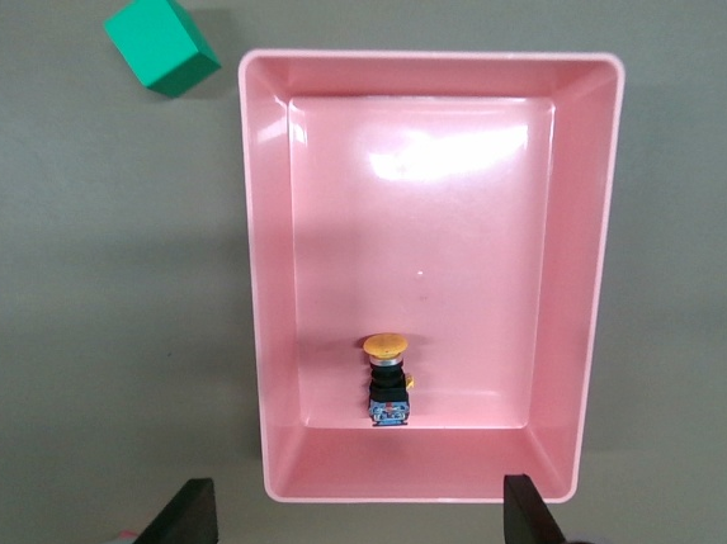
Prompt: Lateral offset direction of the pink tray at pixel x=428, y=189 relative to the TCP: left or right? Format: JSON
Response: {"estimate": "right"}

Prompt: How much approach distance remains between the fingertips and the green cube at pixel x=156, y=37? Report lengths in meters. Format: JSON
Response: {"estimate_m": 0.208}

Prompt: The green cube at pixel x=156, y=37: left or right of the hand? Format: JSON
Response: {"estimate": "left"}

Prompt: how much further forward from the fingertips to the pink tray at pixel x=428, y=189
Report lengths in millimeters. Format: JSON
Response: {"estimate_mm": 271}

